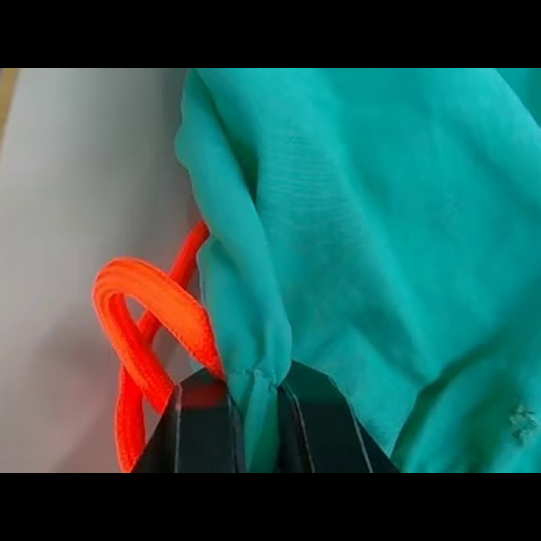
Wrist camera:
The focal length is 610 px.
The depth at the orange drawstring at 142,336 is 92mm.
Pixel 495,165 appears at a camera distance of 122mm.
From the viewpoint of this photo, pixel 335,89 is 122mm away.
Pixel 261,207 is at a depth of 101mm.
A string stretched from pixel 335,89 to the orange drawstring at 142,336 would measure 63mm.
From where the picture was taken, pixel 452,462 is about 107mm away.
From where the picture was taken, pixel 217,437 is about 69mm away.
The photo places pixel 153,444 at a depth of 72mm.
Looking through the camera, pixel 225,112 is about 106mm away.
